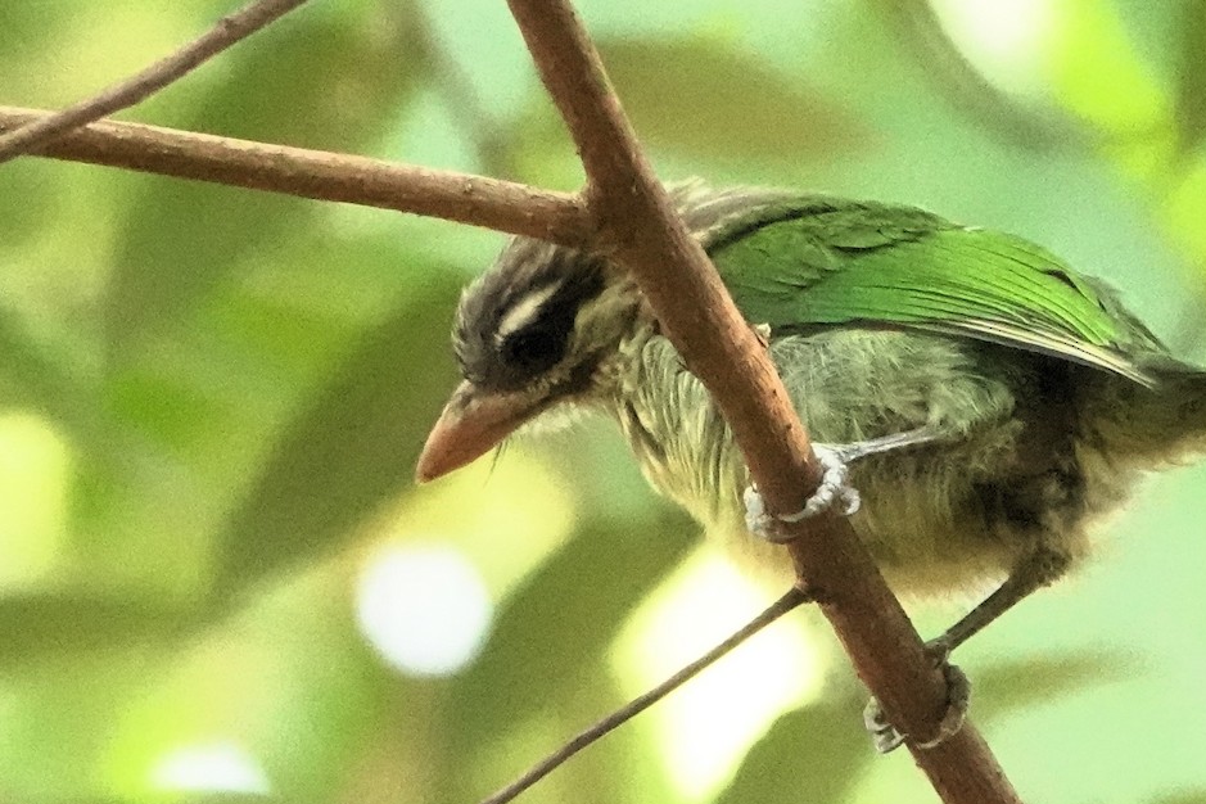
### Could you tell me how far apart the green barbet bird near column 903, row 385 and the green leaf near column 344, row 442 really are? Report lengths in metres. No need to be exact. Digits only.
0.14

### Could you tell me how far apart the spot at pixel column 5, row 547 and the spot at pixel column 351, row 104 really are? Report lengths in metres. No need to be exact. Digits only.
0.10

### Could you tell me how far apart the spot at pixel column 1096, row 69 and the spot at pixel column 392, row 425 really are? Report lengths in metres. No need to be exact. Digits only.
0.15

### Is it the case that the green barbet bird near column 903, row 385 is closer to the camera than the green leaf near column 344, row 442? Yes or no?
yes

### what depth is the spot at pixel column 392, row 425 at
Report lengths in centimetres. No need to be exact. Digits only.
41

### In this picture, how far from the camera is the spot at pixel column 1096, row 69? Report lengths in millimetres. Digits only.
405

